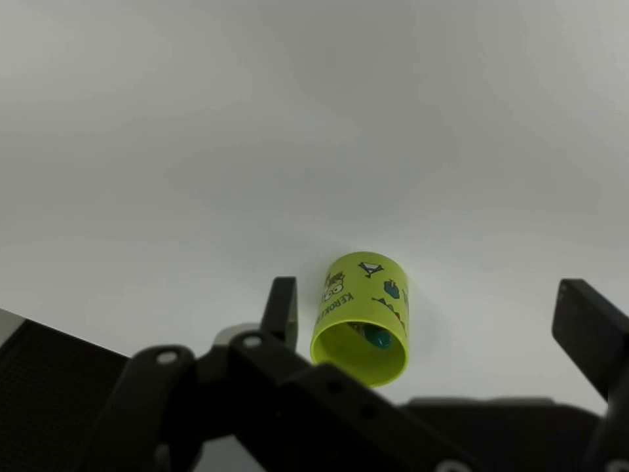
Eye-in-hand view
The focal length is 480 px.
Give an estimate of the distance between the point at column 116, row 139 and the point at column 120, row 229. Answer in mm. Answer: 99 millimeters
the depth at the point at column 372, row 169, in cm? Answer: 41.2 centimeters
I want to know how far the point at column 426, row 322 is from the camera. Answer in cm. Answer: 50.2 centimeters
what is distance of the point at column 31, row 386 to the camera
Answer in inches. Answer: 32.5 inches
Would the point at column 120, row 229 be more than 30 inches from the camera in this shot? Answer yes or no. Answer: No
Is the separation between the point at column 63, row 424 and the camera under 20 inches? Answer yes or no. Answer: No
